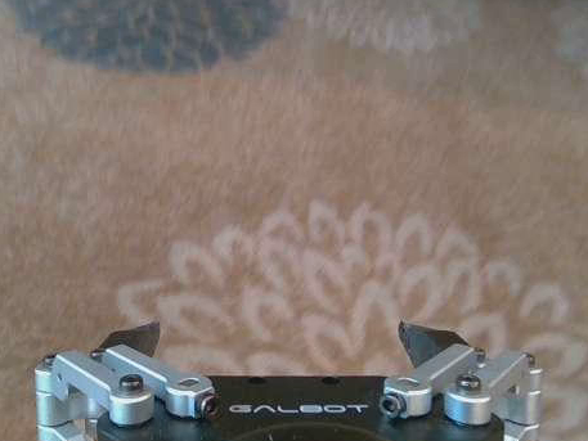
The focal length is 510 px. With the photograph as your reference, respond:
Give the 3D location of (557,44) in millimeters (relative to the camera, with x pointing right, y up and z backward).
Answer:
(387, 260, -766)

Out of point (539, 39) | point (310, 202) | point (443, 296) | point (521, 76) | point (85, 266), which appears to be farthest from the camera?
point (539, 39)

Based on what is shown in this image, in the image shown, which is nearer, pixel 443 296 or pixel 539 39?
pixel 443 296

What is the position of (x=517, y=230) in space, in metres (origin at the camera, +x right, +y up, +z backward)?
(0.220, -0.010, -0.514)

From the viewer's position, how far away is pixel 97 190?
1.506ft

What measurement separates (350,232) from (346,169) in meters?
0.08

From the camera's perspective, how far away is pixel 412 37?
2.349 ft

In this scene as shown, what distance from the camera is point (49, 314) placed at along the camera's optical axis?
0.38 m

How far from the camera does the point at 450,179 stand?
547 millimetres

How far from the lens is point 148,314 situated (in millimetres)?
392

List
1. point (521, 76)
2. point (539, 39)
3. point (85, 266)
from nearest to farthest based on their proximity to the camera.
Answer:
point (85, 266) → point (521, 76) → point (539, 39)

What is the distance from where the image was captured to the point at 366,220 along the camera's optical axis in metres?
0.49

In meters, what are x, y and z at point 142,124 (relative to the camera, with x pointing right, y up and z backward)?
(-0.161, 0.102, -0.524)

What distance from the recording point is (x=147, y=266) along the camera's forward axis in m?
0.42

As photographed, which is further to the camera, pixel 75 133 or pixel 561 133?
pixel 561 133

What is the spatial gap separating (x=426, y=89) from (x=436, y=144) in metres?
0.10

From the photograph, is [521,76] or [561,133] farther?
[521,76]

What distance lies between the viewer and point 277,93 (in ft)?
1.94

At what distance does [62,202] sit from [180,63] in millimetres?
245

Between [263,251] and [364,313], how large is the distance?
10.2 centimetres

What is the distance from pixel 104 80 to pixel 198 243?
253mm

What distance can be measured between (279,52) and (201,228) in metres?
0.30

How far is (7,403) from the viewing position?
0.33m
